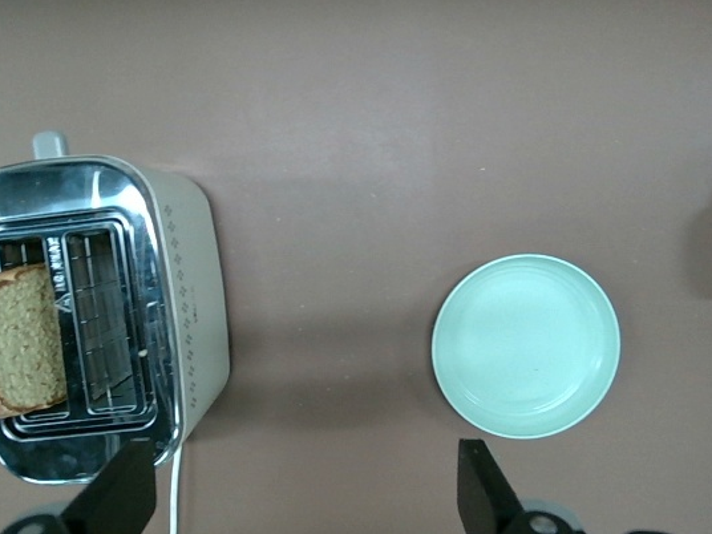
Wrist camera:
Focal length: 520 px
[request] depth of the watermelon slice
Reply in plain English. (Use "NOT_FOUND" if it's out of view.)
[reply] NOT_FOUND
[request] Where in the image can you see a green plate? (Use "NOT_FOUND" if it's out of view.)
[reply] (525, 346)
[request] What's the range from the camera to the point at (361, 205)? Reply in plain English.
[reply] The point at (361, 205) sits about 55.5 cm away.
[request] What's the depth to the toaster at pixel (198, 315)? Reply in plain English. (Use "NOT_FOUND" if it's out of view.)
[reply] Close to 44.5 cm.
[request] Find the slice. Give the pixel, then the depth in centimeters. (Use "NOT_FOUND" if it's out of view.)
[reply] (15, 343), 36.0 cm
